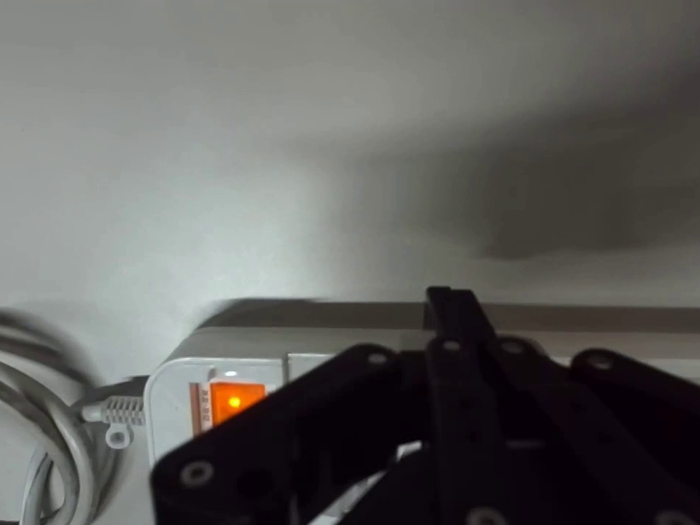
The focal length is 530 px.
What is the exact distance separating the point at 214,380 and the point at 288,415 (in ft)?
0.374

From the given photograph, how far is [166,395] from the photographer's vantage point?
0.205m

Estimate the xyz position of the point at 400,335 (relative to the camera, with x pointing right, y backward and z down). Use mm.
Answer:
(21, -218, 30)

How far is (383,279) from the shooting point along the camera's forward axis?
0.231 metres

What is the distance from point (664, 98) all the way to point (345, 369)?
0.177 m

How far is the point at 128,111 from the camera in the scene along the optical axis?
221mm

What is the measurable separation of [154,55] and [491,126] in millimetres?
138

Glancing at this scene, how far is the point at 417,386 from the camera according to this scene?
0.123 metres

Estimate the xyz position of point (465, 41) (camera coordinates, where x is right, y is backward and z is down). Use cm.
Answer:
(4.5, -20.7, -8.6)

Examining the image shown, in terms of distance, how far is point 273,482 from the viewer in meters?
0.086

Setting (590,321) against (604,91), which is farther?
(590,321)

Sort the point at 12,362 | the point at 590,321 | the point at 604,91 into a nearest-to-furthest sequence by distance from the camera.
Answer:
1. the point at 604,91
2. the point at 590,321
3. the point at 12,362

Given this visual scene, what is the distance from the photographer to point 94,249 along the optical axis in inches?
9.27

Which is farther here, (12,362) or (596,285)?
(12,362)

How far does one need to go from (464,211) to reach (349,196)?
0.048 meters

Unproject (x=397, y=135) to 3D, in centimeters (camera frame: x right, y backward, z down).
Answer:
(1.9, -21.7, -5.1)

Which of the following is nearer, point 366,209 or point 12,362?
point 366,209

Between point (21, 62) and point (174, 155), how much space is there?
2.78 inches

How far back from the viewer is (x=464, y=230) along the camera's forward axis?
0.224 m

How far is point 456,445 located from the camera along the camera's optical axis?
8.6cm

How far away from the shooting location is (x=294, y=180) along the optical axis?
0.223 m

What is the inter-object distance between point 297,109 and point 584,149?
117mm

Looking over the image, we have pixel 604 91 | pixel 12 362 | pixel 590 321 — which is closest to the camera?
pixel 604 91
